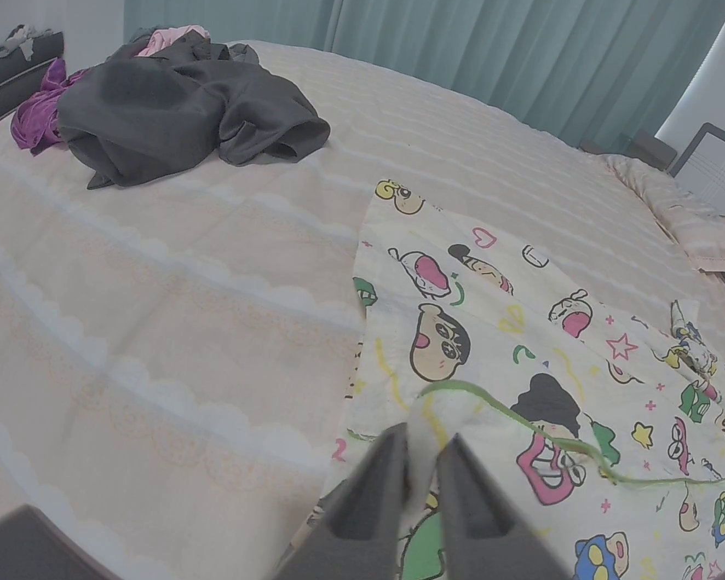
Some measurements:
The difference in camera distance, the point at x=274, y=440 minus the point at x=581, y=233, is -20.3 cm.
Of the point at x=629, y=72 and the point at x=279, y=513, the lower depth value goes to the point at x=279, y=513.
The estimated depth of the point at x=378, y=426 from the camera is 12.4 cm.
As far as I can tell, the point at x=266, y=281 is 17.6 cm from the camera.
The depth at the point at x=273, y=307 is 16.5 cm.
